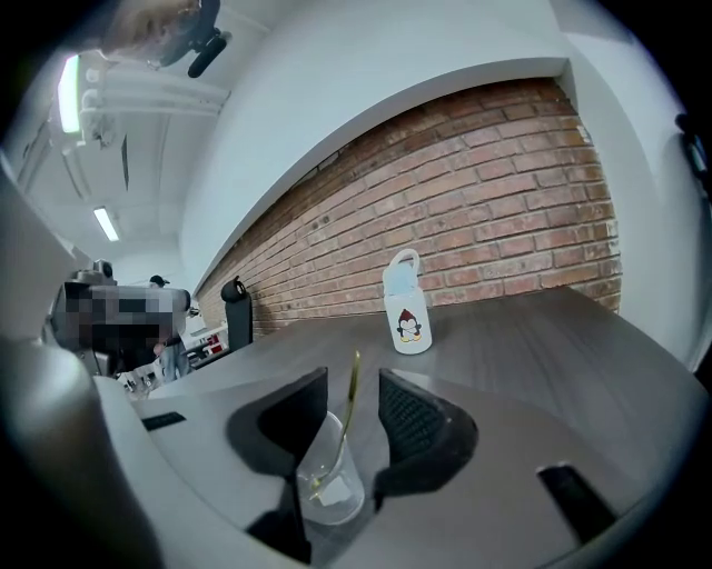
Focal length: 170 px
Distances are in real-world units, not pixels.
point (322, 232) distance from point (324, 196): 16 cm.
nearer of point (322, 232) and point (309, 147): Point (309, 147).
point (507, 257) distance to camera: 39 cm.
point (467, 321) camera distance: 37 cm.
